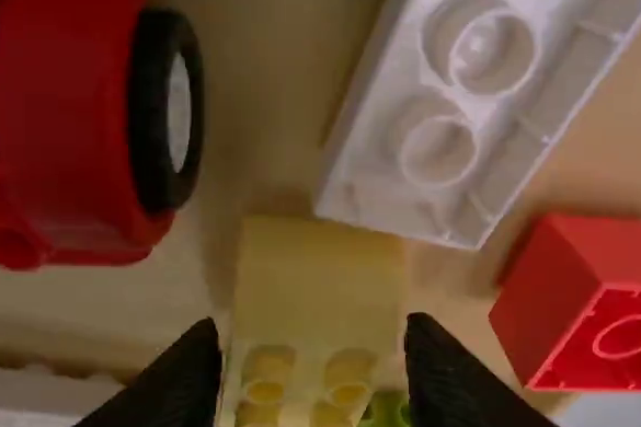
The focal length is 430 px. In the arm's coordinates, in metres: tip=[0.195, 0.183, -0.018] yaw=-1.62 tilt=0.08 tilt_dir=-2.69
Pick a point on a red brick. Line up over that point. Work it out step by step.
Red brick: at (545, 290)
Where the gripper would land: (315, 338)
Gap right in the image: about 0.046 m
Gap up in the image: about 0.015 m
Image right, in the arm's axes = (cos(yaw), sin(yaw)) = (cos(-1.62), sin(-1.62)) = (-0.049, -0.999)
Image up, in the arm's axes = (-sin(yaw), cos(yaw)) = (0.999, -0.049)
Move = gap right * image right + gap up * image up = 0.046 * (-0.049, -0.999) + 0.015 * (0.999, -0.049) = (0.013, -0.047) m
Target = tip + move = (0.195, 0.183) + (0.013, -0.047) = (0.208, 0.136) m
Distance to move = sqrt(0.013^2 + (-0.047)^2) = 0.049 m
Already lined up (within 0.02 m)? 0.049 >= 0.02, so no
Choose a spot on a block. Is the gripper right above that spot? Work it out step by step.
Block: at (320, 290)
Where the gripper would land: (315, 338)
Gap right in the image: about 0.001 m
Gap up in the image: about 0.021 m
Image right, in the arm's axes = (cos(yaw), sin(yaw)) = (cos(-1.62), sin(-1.62)) = (-0.049, -0.999)
Image up, in the arm's axes = (-sin(yaw), cos(yaw)) = (0.999, -0.049)
Move = gap right * image right + gap up * image up = 0.001 * (-0.049, -0.999) + 0.021 * (0.999, -0.049) = (0.021, -0.002) m
Target = tip + move = (0.195, 0.183) + (0.021, -0.002) = (0.216, 0.181) m
Distance to move = sqrt(0.021^2 + (-0.002)^2) = 0.021 m
Lined up (within 0.02 m)? 0.021 >= 0.02, so no
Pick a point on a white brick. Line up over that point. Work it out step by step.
White brick: at (380, 181)
Where the gripper would land: (315, 338)
Gap right in the image: about 0.012 m
Gap up in the image: about 0.041 m
Image right, in the arm's axes = (cos(yaw), sin(yaw)) = (cos(-1.62), sin(-1.62)) = (-0.049, -0.999)
Image up, in the arm's axes = (-sin(yaw), cos(yaw)) = (0.999, -0.049)
Move = gap right * image right + gap up * image up = 0.012 * (-0.049, -0.999) + 0.041 * (0.999, -0.049) = (0.040, -0.014) m
Target = tip + move = (0.195, 0.183) + (0.040, -0.014) = (0.235, 0.169) m
Distance to move = sqrt(0.040^2 + (-0.014)^2) = 0.042 m
Already lined up (within 0.02 m)? 0.042 >= 0.02, so no
